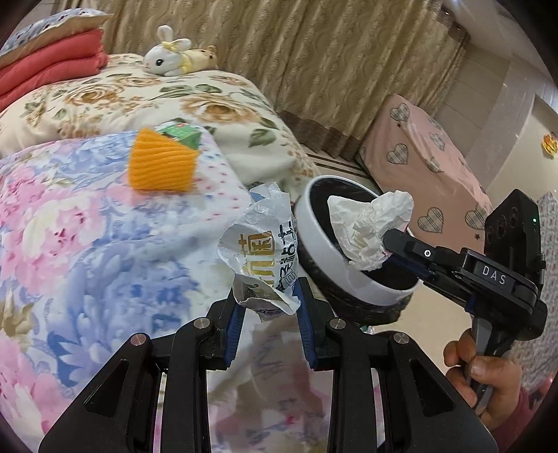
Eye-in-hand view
**Question:** camera to the spot at pixel (x=382, y=234) distance pls
**Answer:** About 149mm

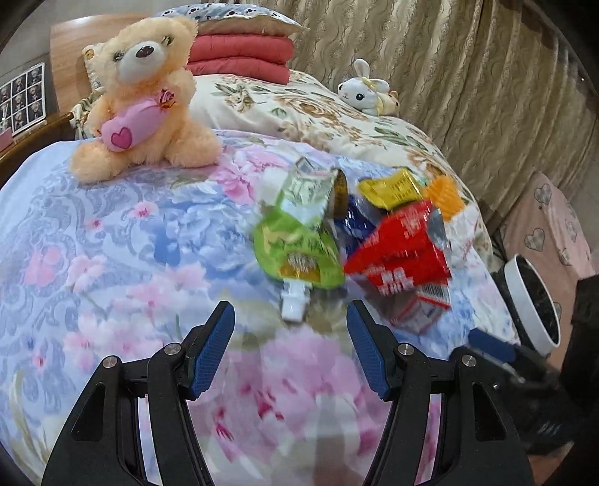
**Question:** camera to the spot at pixel (x=174, y=117) distance pls
**Answer:** About 213mm

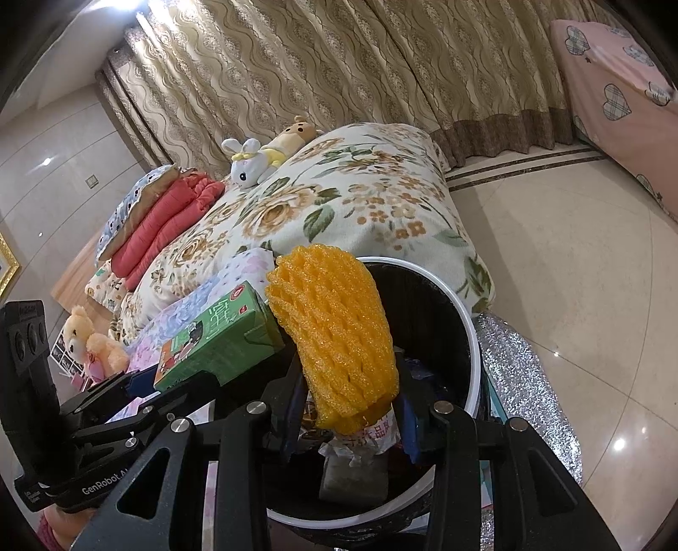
**Question:** camera to the spot at pixel (x=341, y=339) distance pls
**Answer:** About 89mm

